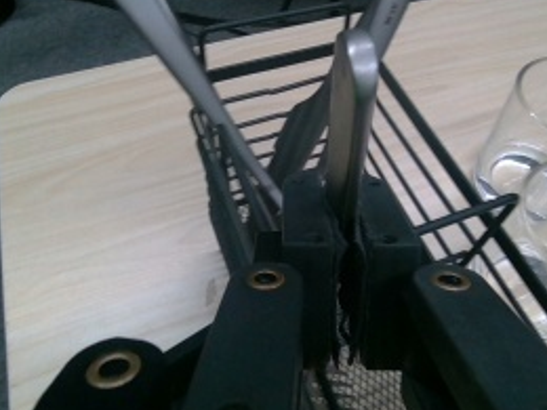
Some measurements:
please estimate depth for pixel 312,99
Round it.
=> 21 centimetres.
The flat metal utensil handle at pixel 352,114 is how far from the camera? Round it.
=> 8 centimetres.
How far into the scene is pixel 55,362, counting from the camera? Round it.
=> 25 centimetres.
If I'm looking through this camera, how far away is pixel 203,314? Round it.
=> 26 centimetres.
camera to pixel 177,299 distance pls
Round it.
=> 27 centimetres.
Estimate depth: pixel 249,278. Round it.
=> 8 centimetres.
